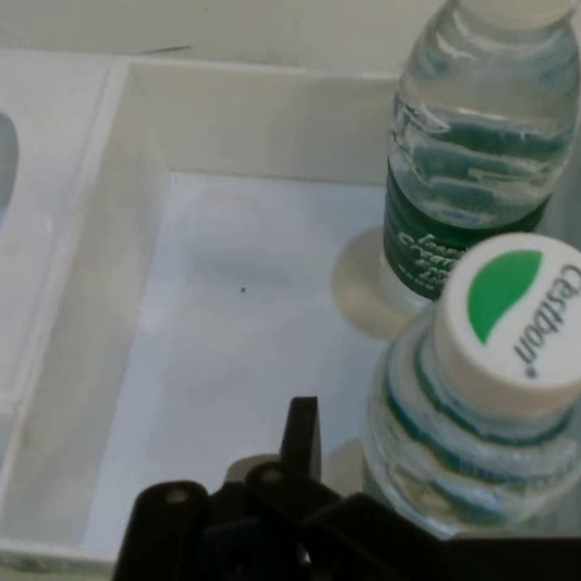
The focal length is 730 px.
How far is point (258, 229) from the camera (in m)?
0.362
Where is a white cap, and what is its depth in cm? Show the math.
Location: (522, 332)
Opposite edges: (493, 413), (555, 240)
Apparent size = √((555 − 493)² + (413 − 240)²) = 184 px
Physical size ≈ 3.6 cm
Depth = focal length × physical size ÷ apparent size = 730 × 3.6 ÷ 184 = 14.3 cm
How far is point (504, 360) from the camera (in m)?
0.131
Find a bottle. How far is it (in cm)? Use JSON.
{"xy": [479, 432], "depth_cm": 15.5}
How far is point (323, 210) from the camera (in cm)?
36.6
